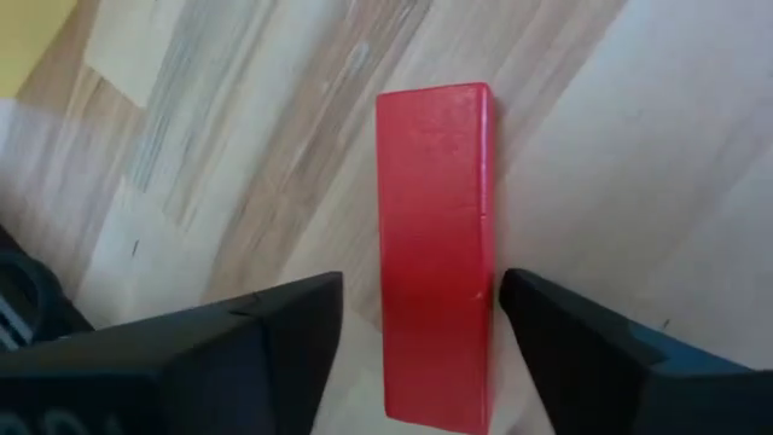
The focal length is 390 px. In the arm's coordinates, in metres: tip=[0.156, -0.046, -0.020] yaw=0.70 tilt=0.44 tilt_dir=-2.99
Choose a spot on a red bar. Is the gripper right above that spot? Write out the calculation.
Red bar: pixel (436, 253)
Where the gripper would land: (426, 289)
Error right in the image ≈ 0.007 m
Error up in the image ≈ 0.014 m
Image right, in the arm's axes = (cos(yaw), sin(yaw)) = (cos(0.70), sin(0.70)) = (0.765, 0.644)
Image up, in the arm's axes = (-sin(yaw), cos(yaw)) = (-0.644, 0.765)
Move = error right × image right + error up × image up = 0.007 × (0.765, 0.644) + 0.014 × (-0.644, 0.765) = (-0.004, 0.015) m
New position = tip + move = (0.156, -0.046) + (-0.004, 0.015) = (0.152, -0.031) m
Distance to move = √((-0.004)² + 0.015²) = 0.016 m
Lined up (within 0.02 m)? 0.016 < 0.02, so yes
